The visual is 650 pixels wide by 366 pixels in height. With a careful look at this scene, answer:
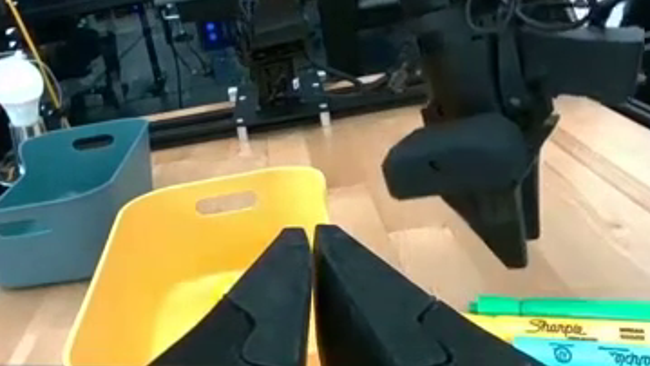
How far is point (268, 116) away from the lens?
0.754 meters

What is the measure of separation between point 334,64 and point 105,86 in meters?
2.550

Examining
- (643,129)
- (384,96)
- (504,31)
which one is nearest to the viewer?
(504,31)

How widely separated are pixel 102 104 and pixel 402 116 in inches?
121.70

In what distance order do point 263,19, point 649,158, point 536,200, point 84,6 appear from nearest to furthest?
point 536,200 → point 649,158 → point 263,19 → point 84,6

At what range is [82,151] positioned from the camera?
0.611 m

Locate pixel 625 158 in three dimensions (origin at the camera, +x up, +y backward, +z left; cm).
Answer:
(2.4, -56.5, -27.2)

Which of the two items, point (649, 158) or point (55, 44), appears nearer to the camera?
point (649, 158)

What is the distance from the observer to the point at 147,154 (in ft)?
1.875

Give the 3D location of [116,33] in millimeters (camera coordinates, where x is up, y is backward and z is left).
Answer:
(890, -3330, 1240)

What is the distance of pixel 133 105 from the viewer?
346.3cm

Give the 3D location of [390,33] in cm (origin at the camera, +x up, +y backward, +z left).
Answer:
(32.3, -127.1, -13.7)

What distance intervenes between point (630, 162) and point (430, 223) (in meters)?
0.203

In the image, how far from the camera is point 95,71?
3.374 m

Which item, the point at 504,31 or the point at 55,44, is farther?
the point at 55,44

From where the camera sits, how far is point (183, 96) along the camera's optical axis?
3.469 m

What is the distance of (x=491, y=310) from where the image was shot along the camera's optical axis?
0.359m

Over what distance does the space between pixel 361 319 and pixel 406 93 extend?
718 millimetres

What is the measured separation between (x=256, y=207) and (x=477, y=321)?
172 mm

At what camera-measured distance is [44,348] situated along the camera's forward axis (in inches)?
15.76

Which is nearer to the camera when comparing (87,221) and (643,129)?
(87,221)

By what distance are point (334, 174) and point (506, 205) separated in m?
0.286

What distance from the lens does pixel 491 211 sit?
0.344 m
